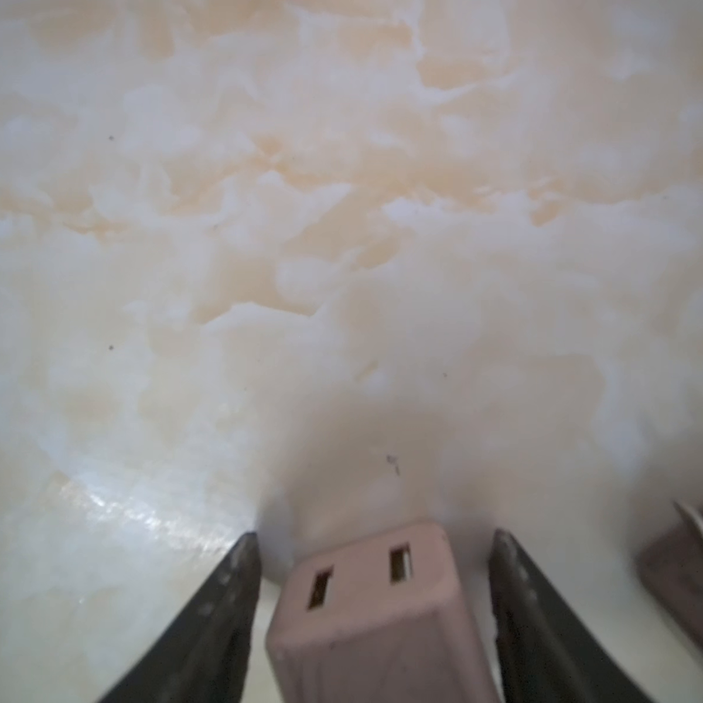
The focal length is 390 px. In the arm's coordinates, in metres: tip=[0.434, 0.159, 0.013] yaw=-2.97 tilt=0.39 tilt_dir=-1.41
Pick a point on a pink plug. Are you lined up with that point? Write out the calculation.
Pink plug: pixel (372, 615)
Where the gripper would land: (380, 569)
Gap right in the picture ~ -0.001 m
Gap up in the picture ~ 0.009 m, after correcting for the viewing angle (in raw pixels, the point is below the landing spot)
Picture right, in the arm's axes = (cos(yaw), sin(yaw)) = (cos(-2.97), sin(-2.97)) = (-0.985, -0.171)
Picture up, in the arm's axes = (-sin(yaw), cos(yaw)) = (0.171, -0.985)
Move = gap right * picture right + gap up * picture up = -0.001 * (-0.985, -0.171) + 0.009 * (0.171, -0.985) = (0.003, -0.009) m
New position = tip + move = (0.434, 0.159) + (0.003, -0.009) = (0.437, 0.150) m
Length of the move = sqrt(0.003**2 + (-0.009)**2) = 0.009 m
Lined up (within 0.02 m)? 0.009 < 0.02, so yes
